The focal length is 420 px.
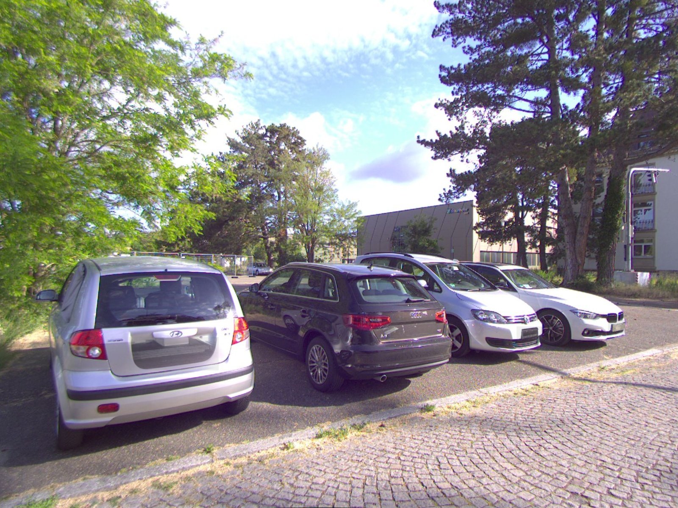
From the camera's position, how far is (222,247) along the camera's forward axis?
48645 mm

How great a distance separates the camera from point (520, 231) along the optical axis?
1766 inches

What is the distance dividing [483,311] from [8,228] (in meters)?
6.93

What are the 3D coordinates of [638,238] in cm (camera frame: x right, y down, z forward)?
(3192, -159, 4594)

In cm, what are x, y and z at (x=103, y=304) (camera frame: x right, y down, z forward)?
(-202, 41, 349)

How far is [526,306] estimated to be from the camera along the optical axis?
22.9 feet

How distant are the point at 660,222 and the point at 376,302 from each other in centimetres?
4790

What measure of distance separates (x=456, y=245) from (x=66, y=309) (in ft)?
202

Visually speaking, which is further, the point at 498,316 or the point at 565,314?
the point at 565,314

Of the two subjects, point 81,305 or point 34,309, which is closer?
point 81,305

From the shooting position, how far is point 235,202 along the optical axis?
162 ft

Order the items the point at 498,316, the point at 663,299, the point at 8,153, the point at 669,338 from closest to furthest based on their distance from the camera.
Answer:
the point at 8,153 → the point at 498,316 → the point at 669,338 → the point at 663,299

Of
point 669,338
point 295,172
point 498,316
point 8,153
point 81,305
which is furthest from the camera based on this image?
point 295,172

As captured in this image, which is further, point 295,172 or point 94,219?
point 295,172

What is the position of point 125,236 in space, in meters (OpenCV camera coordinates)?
(-4.38, -0.35, 8.39)

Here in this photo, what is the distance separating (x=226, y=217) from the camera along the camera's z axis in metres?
47.6

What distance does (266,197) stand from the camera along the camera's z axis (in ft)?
162

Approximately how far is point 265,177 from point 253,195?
5.13 m

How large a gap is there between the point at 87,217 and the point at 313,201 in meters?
38.5

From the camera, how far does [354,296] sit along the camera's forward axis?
4673 millimetres

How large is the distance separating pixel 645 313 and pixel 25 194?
591 inches

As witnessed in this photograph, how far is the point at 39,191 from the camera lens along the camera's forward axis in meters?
6.24

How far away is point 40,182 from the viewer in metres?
6.07
